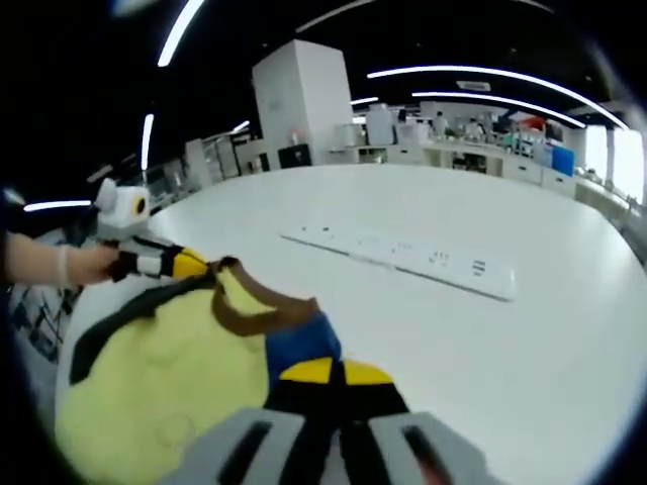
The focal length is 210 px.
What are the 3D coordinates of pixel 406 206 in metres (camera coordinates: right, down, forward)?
(0.121, -0.086, 0.328)

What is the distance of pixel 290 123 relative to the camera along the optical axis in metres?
2.32

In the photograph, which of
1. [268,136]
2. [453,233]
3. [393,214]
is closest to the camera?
[453,233]

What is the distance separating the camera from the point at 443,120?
3920 millimetres

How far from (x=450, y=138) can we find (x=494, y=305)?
16.631 ft

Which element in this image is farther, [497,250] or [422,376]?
[497,250]

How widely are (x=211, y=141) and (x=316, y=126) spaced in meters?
4.22

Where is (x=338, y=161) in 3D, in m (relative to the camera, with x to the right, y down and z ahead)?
(0.060, -1.304, 2.620)

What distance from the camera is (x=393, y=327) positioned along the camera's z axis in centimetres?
14.2

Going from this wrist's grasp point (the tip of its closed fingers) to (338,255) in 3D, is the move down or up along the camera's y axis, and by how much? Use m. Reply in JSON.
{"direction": "up", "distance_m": 0.059}

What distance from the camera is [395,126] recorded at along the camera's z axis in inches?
68.90

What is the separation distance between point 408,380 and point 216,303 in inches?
7.03

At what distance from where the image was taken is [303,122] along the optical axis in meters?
2.21

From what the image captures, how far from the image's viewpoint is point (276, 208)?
43.0 cm

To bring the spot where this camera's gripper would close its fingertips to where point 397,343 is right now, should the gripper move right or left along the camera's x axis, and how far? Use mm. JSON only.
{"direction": "right", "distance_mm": 32}

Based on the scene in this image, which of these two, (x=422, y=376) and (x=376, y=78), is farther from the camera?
(x=376, y=78)

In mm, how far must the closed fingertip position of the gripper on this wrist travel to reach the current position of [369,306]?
43

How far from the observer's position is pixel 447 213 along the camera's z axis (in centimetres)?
28.7

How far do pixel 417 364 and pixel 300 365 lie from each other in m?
0.07

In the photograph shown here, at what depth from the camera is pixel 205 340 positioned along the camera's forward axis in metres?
0.14

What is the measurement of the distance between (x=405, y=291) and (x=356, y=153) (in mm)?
2728

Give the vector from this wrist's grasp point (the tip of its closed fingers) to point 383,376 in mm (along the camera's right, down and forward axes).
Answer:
(12, -1, -41)

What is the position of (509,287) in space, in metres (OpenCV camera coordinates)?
(0.160, 0.026, 0.144)

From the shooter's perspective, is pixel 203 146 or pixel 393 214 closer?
pixel 393 214

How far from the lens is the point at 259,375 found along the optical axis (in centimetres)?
11.5

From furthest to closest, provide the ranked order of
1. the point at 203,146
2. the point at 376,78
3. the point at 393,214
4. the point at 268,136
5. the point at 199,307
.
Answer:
the point at 203,146
the point at 376,78
the point at 268,136
the point at 393,214
the point at 199,307

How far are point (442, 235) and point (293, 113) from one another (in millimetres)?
2776
